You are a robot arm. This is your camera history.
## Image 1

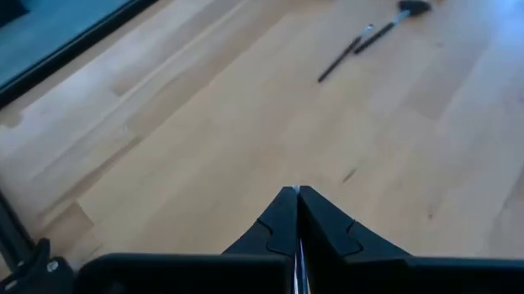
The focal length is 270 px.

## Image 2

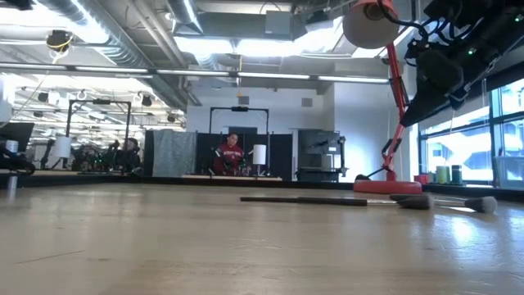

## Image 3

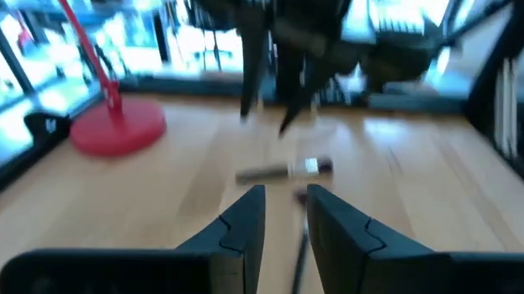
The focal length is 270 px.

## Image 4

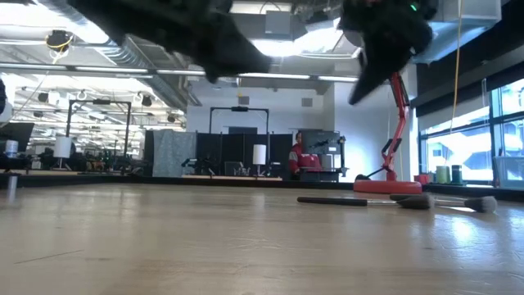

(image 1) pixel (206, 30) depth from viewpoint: 0.46 meters
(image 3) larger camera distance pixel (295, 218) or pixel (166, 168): Pixel (166, 168)
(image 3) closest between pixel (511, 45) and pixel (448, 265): Pixel (448, 265)
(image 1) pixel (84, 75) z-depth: 0.44 meters
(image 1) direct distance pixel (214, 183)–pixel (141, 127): 0.14 meters
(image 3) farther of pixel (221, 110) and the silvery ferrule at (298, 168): Pixel (221, 110)
